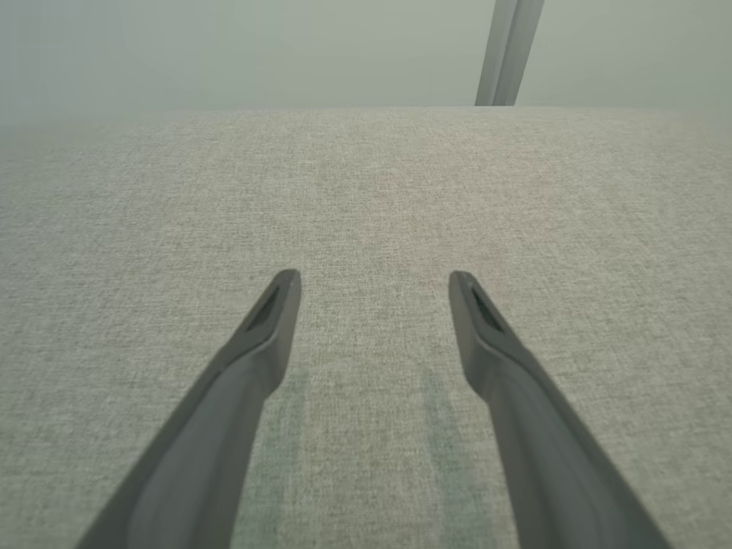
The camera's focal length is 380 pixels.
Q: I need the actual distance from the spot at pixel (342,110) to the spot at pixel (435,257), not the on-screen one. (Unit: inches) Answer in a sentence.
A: The straight-line distance between the spot at pixel (342,110) and the spot at pixel (435,257) is 7.2 in.
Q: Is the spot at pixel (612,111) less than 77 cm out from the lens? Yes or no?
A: yes
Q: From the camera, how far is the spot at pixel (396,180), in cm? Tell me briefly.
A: The spot at pixel (396,180) sits 21.6 cm from the camera.
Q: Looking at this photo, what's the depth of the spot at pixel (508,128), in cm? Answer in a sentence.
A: The spot at pixel (508,128) is at a depth of 27.0 cm.
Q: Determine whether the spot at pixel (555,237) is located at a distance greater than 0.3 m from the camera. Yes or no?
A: no
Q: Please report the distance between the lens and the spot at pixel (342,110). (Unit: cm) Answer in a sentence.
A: The spot at pixel (342,110) is at a depth of 29.6 cm.
